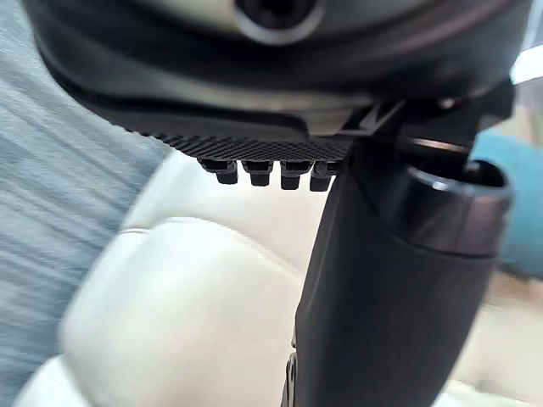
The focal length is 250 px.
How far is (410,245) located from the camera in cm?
4.7

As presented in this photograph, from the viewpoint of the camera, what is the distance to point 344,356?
2.42 inches

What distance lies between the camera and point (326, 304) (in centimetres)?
6.5

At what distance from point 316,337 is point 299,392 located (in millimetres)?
28

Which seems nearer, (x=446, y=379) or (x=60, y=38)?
(x=60, y=38)

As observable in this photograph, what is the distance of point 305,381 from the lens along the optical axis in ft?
0.249

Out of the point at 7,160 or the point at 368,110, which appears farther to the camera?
the point at 7,160

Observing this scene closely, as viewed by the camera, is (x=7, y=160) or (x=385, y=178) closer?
(x=385, y=178)

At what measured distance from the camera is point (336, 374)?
0.212 ft

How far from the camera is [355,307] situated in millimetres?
57

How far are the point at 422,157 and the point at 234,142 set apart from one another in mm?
48

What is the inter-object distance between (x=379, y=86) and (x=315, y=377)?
74 millimetres

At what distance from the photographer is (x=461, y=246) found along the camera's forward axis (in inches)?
1.80

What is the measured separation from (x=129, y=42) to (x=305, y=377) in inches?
3.54

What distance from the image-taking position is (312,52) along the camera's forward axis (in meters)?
0.039

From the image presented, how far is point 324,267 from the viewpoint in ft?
0.216

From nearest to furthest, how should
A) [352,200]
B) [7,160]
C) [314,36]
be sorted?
[314,36] → [352,200] → [7,160]

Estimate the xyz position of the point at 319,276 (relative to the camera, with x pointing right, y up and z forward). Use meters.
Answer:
(0.010, -0.016, 0.068)

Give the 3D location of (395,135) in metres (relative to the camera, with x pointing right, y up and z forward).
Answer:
(0.022, 0.016, 0.048)

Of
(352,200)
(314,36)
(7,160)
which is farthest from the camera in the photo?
(7,160)

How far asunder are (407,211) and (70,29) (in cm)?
6.4

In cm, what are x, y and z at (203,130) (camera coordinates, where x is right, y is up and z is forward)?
(-1.8, 2.0, 5.8)
